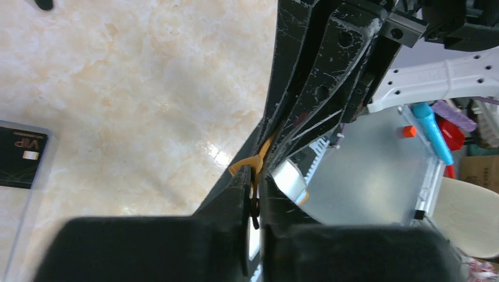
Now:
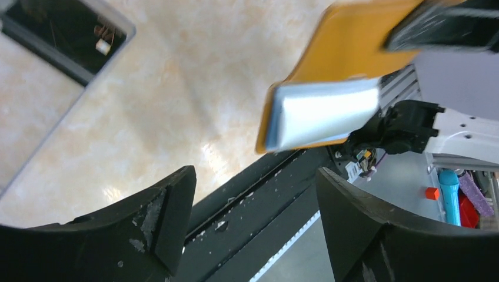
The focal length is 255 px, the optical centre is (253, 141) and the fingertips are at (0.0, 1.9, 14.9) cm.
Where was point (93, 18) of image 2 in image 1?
[11, 136]
